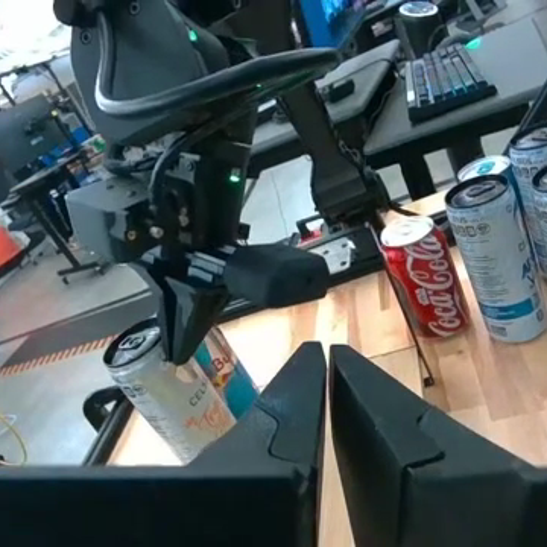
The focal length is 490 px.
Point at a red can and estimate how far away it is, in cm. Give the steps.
Location: (414, 240)
Edge pixels: (405, 217), (443, 336)
Size in pixels = √((443 - 405)² + (336 - 217)²) = 125 px
Actual size ≈ 12.9 cm
Depth = focal length × actual size / size in pixels = 490 × 12.9 / 125 = 50.6 cm
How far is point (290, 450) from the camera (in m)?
0.061
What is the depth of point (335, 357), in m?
0.096
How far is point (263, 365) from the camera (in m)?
0.631
